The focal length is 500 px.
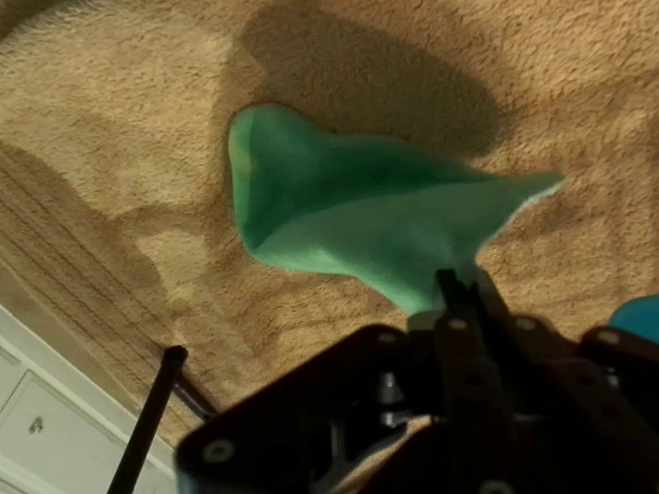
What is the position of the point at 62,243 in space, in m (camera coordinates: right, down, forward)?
(-0.171, -0.002, 0.340)

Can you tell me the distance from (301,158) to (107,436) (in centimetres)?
192.4

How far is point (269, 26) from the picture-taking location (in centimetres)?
23.9

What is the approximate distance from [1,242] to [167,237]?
0.11m

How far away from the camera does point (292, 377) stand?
10.6 centimetres

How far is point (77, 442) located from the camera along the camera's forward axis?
1.75 metres

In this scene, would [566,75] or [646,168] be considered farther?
[646,168]

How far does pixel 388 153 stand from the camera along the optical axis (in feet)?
0.85

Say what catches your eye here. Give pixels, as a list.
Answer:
- towel [365,213]

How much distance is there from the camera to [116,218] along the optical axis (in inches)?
12.58

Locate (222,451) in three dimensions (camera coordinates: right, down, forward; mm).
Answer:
(-18, 34, 86)

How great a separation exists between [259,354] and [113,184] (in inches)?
6.54

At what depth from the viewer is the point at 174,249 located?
33.6cm

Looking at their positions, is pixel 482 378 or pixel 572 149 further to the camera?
pixel 572 149

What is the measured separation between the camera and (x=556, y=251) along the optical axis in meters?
0.31

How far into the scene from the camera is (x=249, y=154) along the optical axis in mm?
267

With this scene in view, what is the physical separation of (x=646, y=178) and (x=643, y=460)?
0.25m
